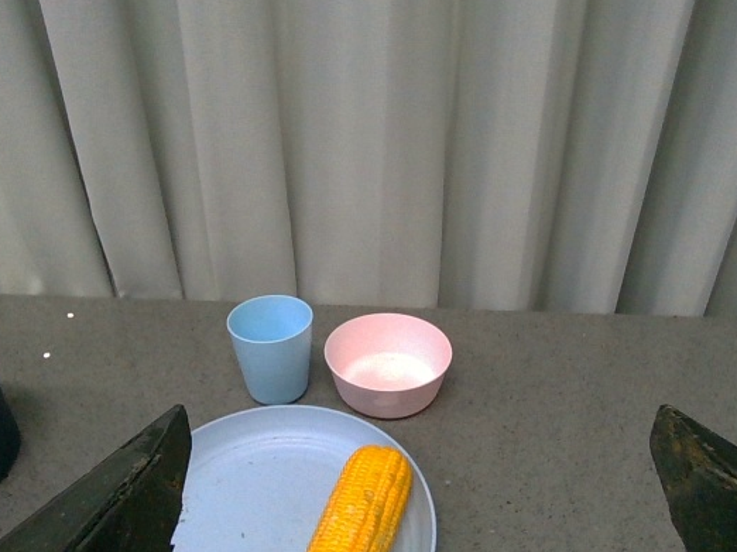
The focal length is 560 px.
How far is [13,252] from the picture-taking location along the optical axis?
0.683 meters

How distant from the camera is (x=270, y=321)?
54.6 cm

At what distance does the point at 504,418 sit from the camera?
1.669 feet

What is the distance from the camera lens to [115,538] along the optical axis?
74 millimetres

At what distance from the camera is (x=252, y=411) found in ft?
1.553

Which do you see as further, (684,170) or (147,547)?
(684,170)

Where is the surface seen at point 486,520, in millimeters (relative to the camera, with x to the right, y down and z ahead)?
(88, 183, 415)

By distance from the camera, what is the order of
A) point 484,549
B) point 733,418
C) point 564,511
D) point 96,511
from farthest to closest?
point 733,418 > point 564,511 > point 484,549 > point 96,511

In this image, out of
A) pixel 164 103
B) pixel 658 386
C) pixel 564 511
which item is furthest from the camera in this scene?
pixel 164 103

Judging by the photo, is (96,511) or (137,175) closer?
(96,511)

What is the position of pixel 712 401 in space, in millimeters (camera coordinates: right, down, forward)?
(328, 120, 531)

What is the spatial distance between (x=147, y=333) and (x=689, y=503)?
2.038 feet

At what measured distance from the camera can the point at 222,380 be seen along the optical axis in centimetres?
56.0

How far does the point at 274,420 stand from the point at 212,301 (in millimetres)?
267

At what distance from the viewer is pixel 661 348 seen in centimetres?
60.8

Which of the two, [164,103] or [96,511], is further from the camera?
[164,103]

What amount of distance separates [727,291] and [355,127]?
1.588 feet

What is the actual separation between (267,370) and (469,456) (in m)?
0.190

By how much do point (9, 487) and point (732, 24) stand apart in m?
0.755

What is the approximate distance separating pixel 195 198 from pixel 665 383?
0.538 metres

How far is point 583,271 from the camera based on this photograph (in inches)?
26.25

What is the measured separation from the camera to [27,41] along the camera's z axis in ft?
1.815

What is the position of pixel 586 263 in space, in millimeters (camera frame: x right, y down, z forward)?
(255, -15, 660)
